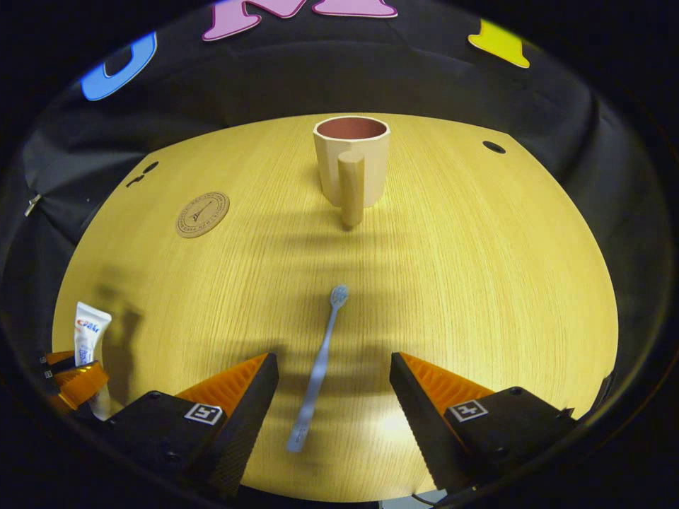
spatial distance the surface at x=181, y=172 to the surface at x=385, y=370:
20.1 inches.
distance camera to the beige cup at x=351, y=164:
6.3 inches.
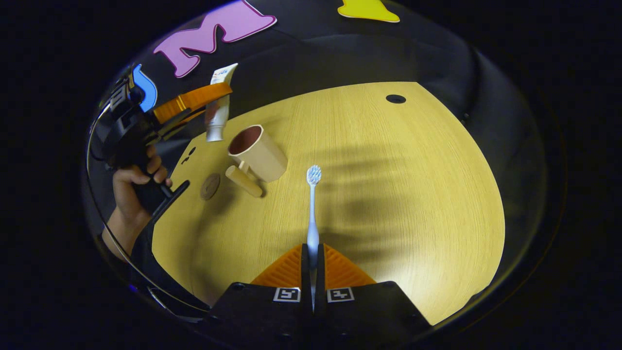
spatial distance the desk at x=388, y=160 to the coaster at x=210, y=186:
17.5 inches.
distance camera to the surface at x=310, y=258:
4.7 inches.
